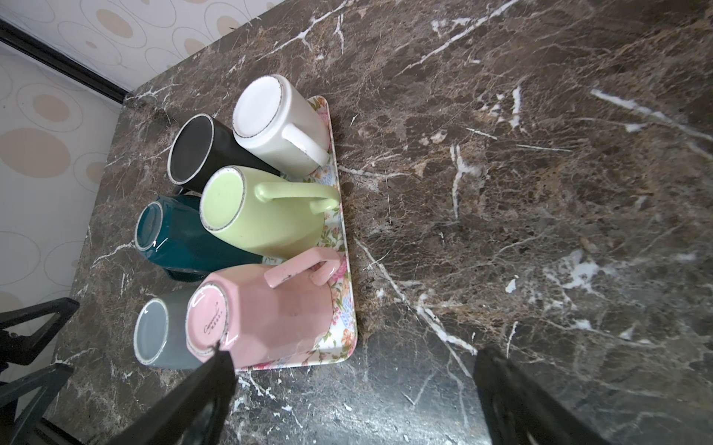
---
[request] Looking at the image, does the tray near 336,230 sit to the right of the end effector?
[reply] no
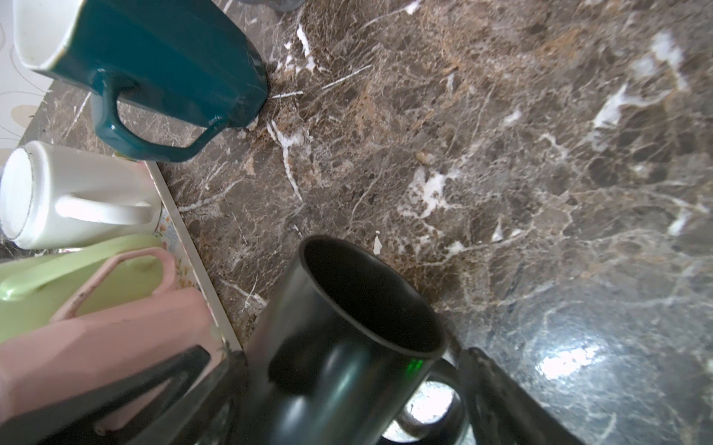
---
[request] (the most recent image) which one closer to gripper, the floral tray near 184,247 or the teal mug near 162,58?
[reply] the teal mug
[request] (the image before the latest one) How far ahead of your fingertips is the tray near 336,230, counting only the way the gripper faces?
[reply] about 0.185 m
